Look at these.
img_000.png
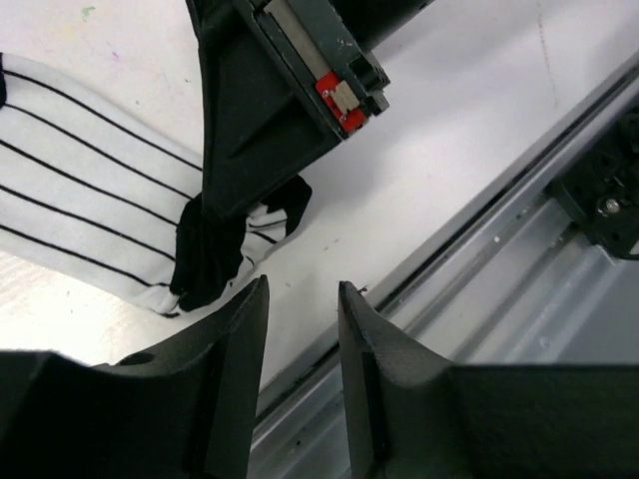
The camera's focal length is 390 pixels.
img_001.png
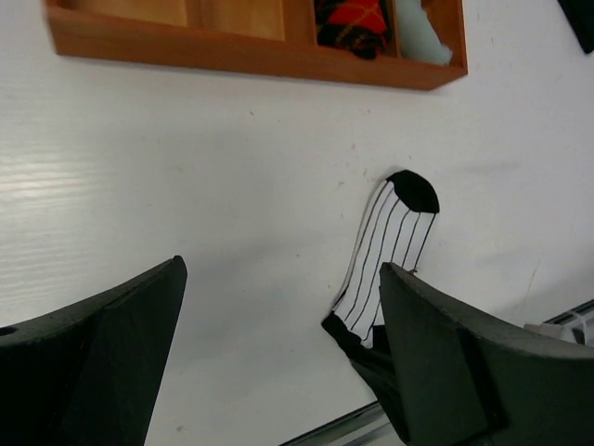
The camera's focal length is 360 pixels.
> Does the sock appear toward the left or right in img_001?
right
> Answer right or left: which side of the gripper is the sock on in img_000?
left
